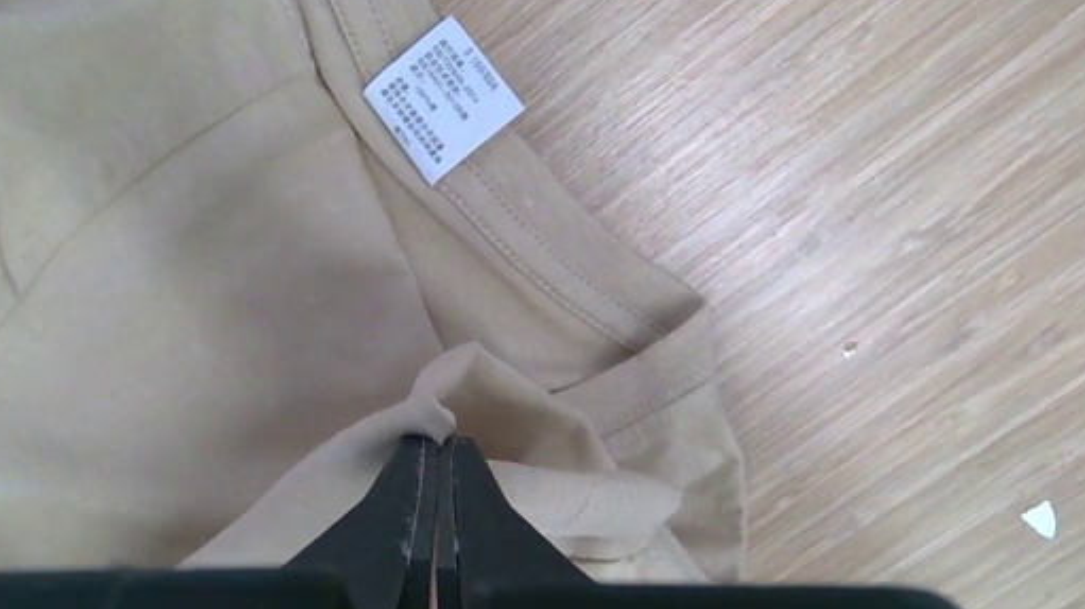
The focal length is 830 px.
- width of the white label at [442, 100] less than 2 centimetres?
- No.
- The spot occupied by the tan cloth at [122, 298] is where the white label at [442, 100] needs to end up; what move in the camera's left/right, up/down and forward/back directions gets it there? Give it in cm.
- 9.0 centimetres left, then 4.9 centimetres down, then 1.8 centimetres forward.
